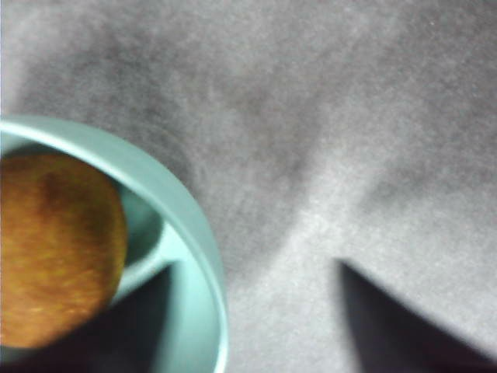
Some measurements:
Which vertical line of a 3x3 composition grid lies closer to the brownish-orange fruit at pixel [63, 221]: left or right? left
Relative to the brownish-orange fruit at pixel [63, 221], is a leftward gripper move in the camera view a move away from or toward it? toward
